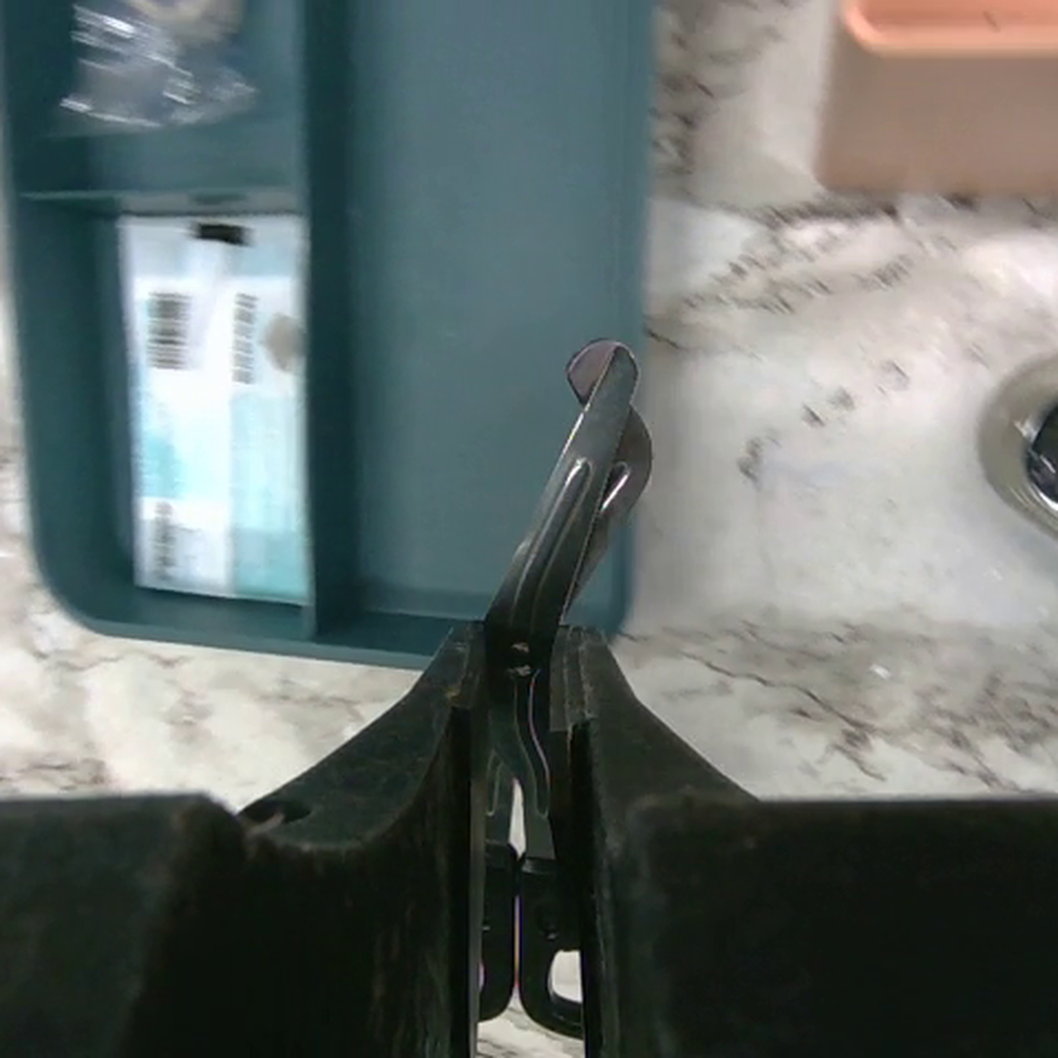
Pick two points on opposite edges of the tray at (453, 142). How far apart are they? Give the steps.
Physical span ≈ 15.2 cm
Edge pixels: (16, 331), (641, 331)
Apparent span = 641 - 16 = 625 px
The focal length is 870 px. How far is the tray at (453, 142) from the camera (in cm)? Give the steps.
Distance = focal length × physical span / apparent span = 870 × 15.2 / 625 = 21.2 cm
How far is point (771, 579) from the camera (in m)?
0.21
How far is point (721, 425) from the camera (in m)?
0.20
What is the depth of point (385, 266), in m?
0.21
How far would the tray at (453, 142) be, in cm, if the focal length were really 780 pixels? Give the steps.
Distance = focal length × physical span / apparent span = 780 × 15.2 / 625 = 19.0 cm
